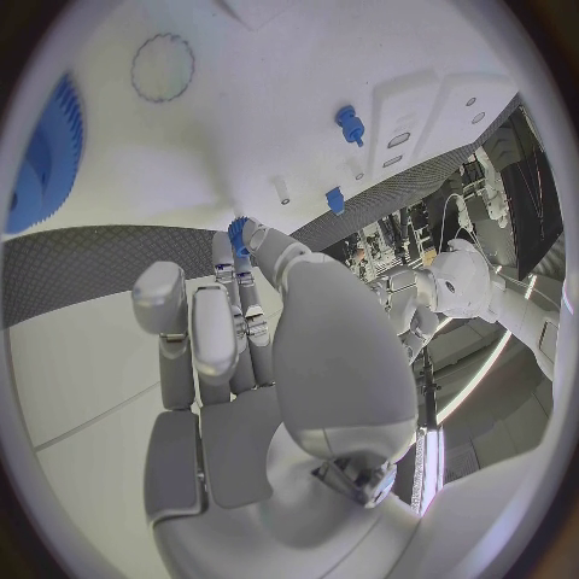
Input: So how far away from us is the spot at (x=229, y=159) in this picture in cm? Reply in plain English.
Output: About 8.5 cm.
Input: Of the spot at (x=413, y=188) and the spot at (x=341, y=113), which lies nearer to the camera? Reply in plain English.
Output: That would be the spot at (x=341, y=113).
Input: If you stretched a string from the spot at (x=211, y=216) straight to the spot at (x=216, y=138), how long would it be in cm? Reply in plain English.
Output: I get 7.3 cm.
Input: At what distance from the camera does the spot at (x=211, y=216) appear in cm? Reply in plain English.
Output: I'd say 13.3 cm.
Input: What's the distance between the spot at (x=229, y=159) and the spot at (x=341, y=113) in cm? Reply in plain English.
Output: Around 7.6 cm.
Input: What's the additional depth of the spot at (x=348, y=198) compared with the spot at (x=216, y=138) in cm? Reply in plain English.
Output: Something like 16.1 cm.
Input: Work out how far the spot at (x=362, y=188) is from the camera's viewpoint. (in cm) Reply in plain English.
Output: 20.7 cm from the camera.
